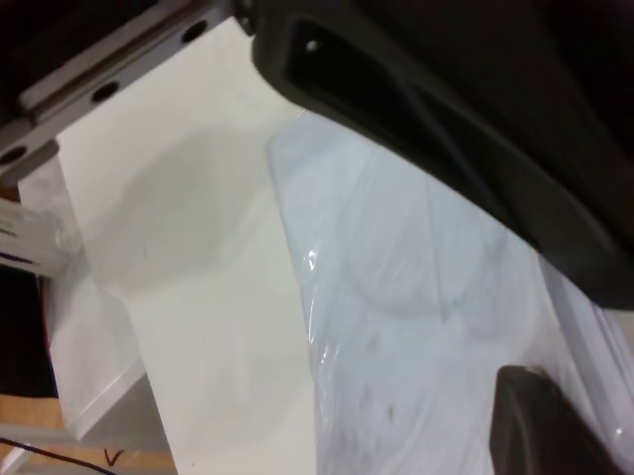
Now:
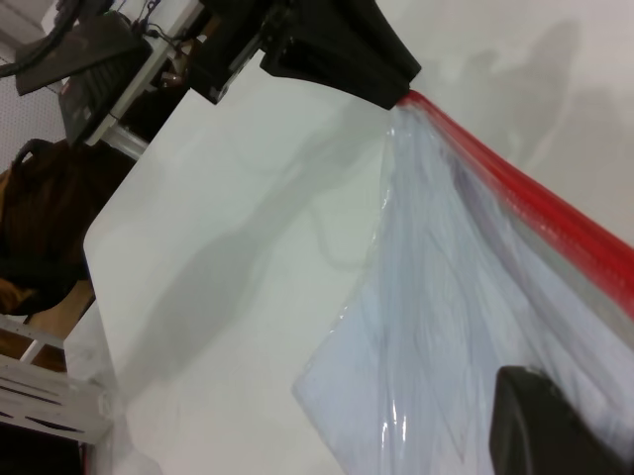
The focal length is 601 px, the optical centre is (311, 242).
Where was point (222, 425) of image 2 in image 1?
[194, 266]
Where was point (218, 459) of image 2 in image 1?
[189, 302]
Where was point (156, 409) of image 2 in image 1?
[119, 245]
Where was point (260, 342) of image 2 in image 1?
[239, 181]
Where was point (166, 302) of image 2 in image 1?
[130, 129]
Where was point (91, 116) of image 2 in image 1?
out of view
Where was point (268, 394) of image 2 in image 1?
[248, 237]
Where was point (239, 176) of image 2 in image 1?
out of view
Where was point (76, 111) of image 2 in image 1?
out of view
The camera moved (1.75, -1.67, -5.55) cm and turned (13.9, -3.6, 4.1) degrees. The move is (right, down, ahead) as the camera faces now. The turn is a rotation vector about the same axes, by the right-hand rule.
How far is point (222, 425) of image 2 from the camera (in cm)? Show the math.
Same point in image 1: (194, 266)
Lens distortion: small
With the camera's turn undone = (194, 266) rotated by (-13.9, 3.6, -4.1) degrees = (236, 423)
Shift in x = 236 - 222 = 14 px
Pixels from centre = 236 - 311 = -75 px
Depth = (focal length · move right - pixels from centre · move ahead) / shift = (601 · 1.75 - (-75) · (-5.55)) / 14 = (1051.75 - 416.25) / 14 = 635.5 / 14 = 45.4 cm
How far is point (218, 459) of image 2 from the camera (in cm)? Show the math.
Same point in image 1: (189, 302)
Lens distortion: small
With the camera's turn undone = (189, 302) rotated by (-13.9, 3.6, -4.1) degrees = (232, 462)
Shift in x = 232 - 218 = 14 px
Pixels from centre = 232 - 311 = -79 px
Depth = (focal length · move right - pixels from centre · move ahead) / shift = (601 · 1.75 - (-79) · (-5.55)) / 14 = (1051.75 - 438.45) / 14 = 613.3 / 14 = 43.8 cm
